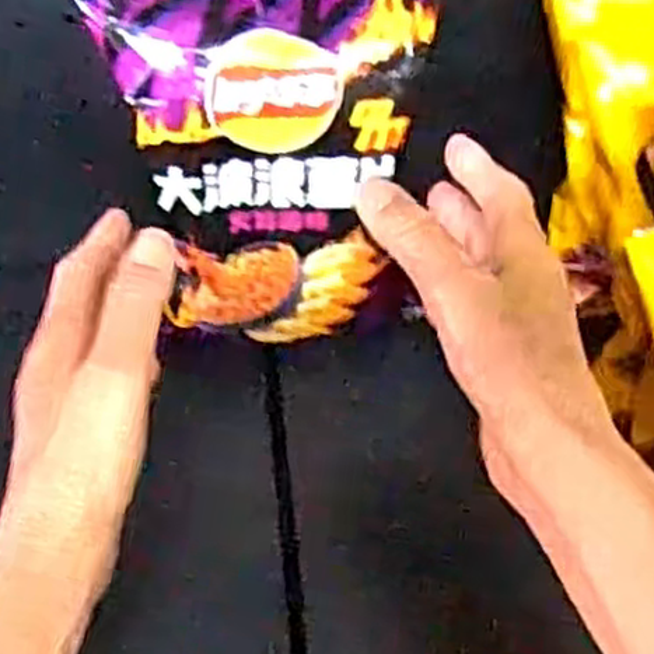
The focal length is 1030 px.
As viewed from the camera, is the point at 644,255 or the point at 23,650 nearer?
the point at 23,650

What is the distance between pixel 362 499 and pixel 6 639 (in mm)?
246

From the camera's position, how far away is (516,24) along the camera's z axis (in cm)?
52.2

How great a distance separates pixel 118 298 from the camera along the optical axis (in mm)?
383

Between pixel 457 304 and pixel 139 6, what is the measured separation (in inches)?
8.09

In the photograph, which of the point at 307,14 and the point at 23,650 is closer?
the point at 23,650

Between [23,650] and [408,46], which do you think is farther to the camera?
[408,46]

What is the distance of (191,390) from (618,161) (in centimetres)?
24.3

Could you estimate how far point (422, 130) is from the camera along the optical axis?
0.55m

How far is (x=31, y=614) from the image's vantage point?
1.069 feet

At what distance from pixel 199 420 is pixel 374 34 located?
0.22 meters

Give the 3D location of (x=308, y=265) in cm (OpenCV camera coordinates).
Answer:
(-1.0, -3.1, 52.1)

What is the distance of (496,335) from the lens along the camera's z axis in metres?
0.36

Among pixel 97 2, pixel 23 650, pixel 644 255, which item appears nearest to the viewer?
pixel 23 650

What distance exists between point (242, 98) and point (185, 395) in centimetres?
16.7

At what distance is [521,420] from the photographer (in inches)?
13.97

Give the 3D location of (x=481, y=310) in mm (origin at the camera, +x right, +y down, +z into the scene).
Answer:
(54, -6, 366)

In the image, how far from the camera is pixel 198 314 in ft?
1.76

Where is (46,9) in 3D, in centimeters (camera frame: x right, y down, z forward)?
(-14.1, -16.0, 50.8)

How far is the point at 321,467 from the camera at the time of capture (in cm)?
54.1

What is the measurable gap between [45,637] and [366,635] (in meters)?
0.23

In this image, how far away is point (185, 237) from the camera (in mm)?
504

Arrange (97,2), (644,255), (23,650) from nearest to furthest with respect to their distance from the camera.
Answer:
(23,650), (644,255), (97,2)
